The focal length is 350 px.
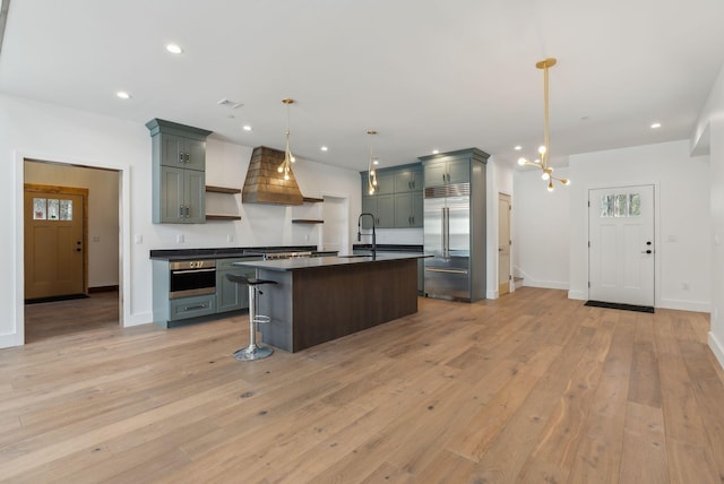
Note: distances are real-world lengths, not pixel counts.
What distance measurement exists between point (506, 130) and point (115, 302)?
7.20 meters

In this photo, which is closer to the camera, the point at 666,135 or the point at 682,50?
the point at 682,50

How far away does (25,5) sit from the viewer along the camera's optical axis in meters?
2.38

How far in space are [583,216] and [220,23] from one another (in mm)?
6545

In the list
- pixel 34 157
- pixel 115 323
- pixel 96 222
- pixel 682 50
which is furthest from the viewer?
pixel 96 222

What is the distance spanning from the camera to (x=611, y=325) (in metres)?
4.74

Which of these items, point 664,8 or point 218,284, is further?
point 218,284

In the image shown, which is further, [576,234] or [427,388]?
[576,234]

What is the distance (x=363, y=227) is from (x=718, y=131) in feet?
19.8

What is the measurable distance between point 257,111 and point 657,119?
5133 mm

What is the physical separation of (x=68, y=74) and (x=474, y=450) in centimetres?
462

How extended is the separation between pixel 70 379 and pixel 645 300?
7.80 meters

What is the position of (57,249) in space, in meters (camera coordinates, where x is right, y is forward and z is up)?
(-5.99, 6.93, -0.14)

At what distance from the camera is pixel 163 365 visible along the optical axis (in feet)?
10.8

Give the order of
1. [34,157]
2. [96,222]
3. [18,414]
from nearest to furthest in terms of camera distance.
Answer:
[18,414], [34,157], [96,222]

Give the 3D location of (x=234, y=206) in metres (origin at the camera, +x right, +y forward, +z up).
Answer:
(-2.14, 5.94, 0.60)

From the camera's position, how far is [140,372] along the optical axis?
123 inches

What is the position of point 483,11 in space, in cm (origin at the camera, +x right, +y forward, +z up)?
(84, 243, 158)

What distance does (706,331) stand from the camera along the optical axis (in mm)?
4363

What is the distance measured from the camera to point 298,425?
7.43ft

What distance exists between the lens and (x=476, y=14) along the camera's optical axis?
245cm

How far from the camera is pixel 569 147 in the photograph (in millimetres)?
6047

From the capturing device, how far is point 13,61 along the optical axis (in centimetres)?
312
